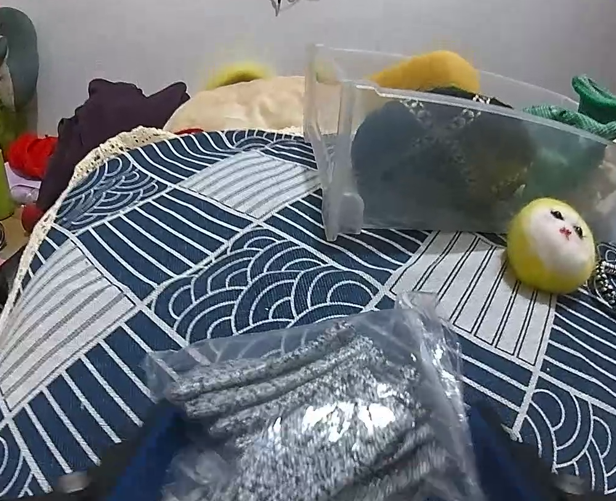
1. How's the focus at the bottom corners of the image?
Blurry, out of focus.
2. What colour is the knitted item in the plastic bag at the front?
It's a speckled grey.
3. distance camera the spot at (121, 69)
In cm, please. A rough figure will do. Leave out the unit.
127
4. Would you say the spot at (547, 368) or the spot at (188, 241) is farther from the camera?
spot at (188, 241)
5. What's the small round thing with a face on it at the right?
It looks like a small egg-shaped doll or toy.
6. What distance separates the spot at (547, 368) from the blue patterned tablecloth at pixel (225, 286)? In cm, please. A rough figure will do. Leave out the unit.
14
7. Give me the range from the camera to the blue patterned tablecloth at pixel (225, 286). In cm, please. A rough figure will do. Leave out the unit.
16
